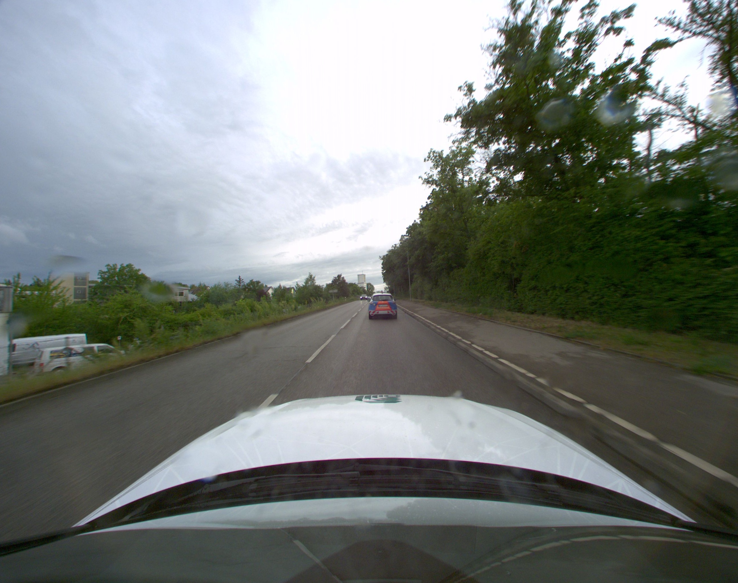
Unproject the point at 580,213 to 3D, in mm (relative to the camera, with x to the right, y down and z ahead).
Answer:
(6395, -2337, 8543)

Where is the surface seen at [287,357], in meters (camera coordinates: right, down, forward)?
(-2.13, 1.65, 6.80)

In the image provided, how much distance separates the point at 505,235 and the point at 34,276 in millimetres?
42909

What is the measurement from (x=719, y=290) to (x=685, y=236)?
2.01 meters

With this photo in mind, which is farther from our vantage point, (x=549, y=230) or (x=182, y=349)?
(x=549, y=230)

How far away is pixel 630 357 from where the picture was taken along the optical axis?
487 centimetres

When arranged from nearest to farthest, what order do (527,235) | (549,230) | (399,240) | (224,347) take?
1. (224,347)
2. (549,230)
3. (527,235)
4. (399,240)

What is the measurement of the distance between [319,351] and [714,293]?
8355mm

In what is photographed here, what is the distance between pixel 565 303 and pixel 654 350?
4912 millimetres

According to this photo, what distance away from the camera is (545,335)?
7.40 meters

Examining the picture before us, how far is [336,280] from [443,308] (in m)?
47.3

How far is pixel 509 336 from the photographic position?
7.64 metres

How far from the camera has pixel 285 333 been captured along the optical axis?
37.4 feet

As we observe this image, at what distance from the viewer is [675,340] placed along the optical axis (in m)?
5.56

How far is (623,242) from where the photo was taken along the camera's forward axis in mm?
7200

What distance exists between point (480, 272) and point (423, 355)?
12.2 meters

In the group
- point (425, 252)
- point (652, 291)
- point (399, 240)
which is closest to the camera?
point (652, 291)

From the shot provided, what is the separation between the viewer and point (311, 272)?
2196 inches

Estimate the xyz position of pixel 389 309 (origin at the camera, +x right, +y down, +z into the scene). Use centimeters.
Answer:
(86, 111, 1557)

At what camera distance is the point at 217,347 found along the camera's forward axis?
8.56 m

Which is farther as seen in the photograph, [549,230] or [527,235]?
[527,235]

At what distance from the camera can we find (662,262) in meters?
6.46

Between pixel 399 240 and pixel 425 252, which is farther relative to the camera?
pixel 399 240
